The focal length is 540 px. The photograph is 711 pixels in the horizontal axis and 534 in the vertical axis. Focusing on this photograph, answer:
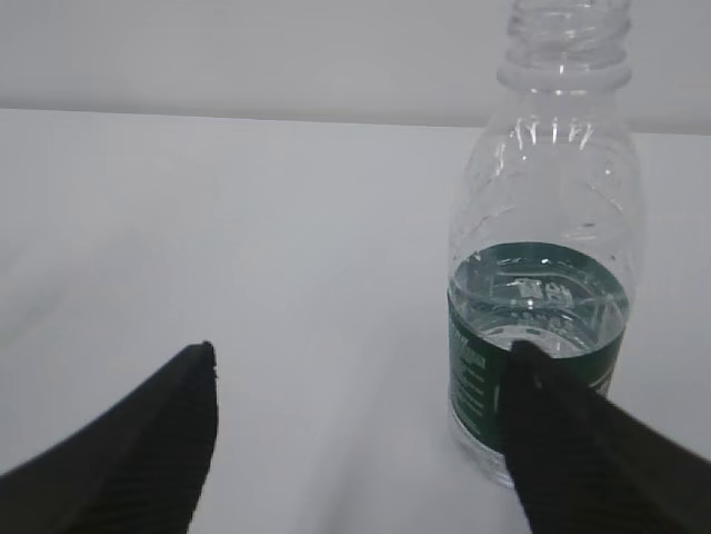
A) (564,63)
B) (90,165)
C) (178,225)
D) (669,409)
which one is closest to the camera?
(564,63)

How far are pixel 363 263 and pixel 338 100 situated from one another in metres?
0.240

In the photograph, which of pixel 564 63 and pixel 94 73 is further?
pixel 94 73

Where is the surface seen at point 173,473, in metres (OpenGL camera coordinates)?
(-0.032, -0.039, -0.095)

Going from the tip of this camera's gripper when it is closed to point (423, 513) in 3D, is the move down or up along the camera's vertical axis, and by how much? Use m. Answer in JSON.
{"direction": "down", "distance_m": 0.077}

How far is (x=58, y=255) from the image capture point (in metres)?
0.372

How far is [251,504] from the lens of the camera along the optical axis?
220mm

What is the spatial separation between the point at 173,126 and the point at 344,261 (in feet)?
0.955

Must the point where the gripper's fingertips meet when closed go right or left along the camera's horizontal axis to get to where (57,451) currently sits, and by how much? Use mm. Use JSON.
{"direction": "left", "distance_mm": 42}

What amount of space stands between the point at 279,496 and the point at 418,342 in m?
0.102

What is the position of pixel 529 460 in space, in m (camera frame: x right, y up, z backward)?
(0.032, -0.040, -0.102)

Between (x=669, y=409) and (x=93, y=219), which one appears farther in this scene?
(x=93, y=219)

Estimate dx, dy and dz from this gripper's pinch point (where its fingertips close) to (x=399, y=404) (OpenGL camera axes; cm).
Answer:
(2.0, -4.7, -13.1)

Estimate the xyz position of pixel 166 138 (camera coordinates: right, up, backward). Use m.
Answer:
(-0.181, 0.101, -0.515)

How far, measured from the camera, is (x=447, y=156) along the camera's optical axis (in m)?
0.442

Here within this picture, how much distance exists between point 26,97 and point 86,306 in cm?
43.2

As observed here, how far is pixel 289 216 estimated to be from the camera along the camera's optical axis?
1.279ft

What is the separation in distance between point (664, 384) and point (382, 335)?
13.2cm

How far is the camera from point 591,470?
78 mm

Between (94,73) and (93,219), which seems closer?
(93,219)

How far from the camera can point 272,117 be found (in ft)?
1.828

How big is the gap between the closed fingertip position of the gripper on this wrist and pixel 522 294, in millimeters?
68

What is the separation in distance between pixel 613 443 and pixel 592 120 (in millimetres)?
430

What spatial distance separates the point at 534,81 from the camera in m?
0.444

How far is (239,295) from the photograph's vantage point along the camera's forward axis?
32.5 cm

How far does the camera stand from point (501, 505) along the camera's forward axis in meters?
0.210

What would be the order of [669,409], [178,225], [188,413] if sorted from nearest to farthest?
[188,413] → [669,409] → [178,225]
